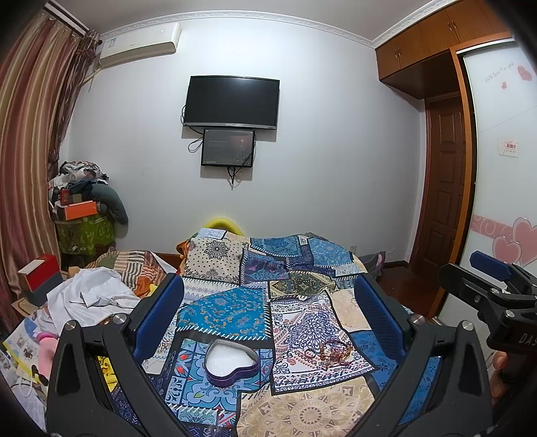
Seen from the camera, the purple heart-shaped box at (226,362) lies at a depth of three hundred two millimetres.
